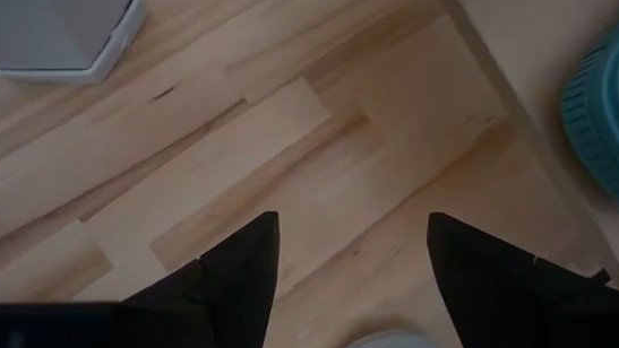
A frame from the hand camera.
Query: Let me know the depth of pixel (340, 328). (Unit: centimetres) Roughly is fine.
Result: 30
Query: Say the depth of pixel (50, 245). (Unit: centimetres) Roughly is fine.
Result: 28
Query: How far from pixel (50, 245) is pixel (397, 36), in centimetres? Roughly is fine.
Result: 33
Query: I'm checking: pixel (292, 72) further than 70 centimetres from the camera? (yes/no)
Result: No.
